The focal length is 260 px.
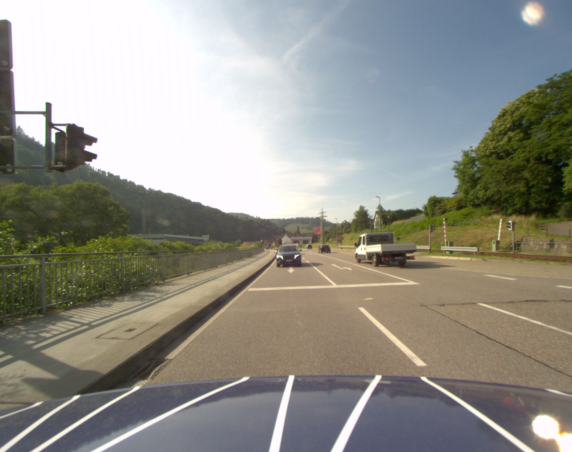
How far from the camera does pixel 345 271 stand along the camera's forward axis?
1496cm

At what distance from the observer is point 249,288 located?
33.6ft

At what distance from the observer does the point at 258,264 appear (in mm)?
21271

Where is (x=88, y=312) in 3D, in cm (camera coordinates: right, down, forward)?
(-457, 203, 591)

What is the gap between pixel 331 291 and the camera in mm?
8864

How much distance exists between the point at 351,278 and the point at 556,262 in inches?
537

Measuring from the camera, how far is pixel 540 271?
11.0 metres

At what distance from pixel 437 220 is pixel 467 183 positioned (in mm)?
12727

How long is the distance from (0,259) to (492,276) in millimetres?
16396

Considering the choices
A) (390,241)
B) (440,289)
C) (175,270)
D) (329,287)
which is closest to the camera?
(440,289)

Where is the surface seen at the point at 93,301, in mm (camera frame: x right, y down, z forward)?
(-4875, 1936, 6508)

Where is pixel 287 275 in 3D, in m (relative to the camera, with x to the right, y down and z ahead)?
(0.11, 2.79, 14.06)

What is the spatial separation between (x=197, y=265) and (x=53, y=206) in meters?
85.4

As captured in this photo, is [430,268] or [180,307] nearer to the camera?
[180,307]

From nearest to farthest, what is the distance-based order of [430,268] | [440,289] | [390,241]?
[440,289]
[430,268]
[390,241]

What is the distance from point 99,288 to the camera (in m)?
7.25

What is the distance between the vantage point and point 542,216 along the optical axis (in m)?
31.0

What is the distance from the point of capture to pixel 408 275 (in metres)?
12.0

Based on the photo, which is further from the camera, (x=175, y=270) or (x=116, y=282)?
(x=175, y=270)

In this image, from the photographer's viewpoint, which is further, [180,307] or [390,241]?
[390,241]

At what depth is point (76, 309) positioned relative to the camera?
6.82 metres

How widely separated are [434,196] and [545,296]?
184 ft

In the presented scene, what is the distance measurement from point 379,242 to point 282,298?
10896 millimetres
